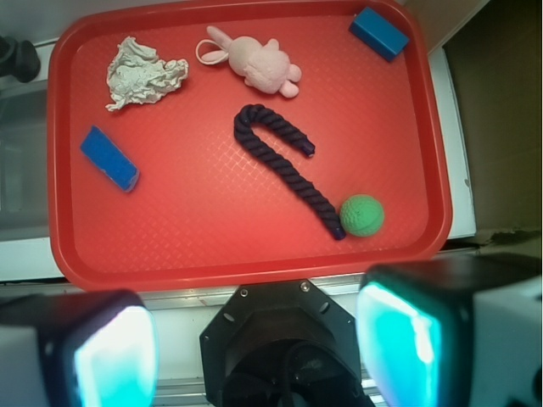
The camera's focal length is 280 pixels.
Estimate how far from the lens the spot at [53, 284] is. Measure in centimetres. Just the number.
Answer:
27.9
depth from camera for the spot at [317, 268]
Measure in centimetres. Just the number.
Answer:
25.8
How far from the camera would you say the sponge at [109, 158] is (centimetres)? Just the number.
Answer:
27.0
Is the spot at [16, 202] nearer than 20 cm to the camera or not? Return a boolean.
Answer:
false
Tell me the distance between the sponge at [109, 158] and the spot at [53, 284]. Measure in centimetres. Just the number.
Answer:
14.6
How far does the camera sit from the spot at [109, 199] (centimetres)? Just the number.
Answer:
27.5
